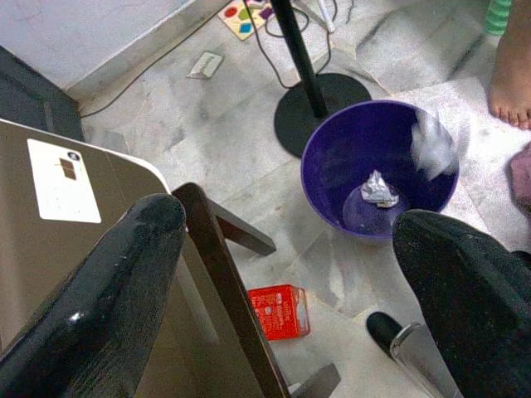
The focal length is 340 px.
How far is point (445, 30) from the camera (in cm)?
96.9
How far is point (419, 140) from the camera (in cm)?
66.1
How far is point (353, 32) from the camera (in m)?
1.05
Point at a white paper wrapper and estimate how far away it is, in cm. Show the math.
Pixel: (375, 190)
Opposite edges: (367, 181), (389, 207)
Size in the image = √((389 − 367)² + (207 − 181)²) = 34 px
Actual size ≈ 8.5 cm
Depth = focal length × actual size / size in the image = 340 × 8.5 / 34 = 85.0 cm
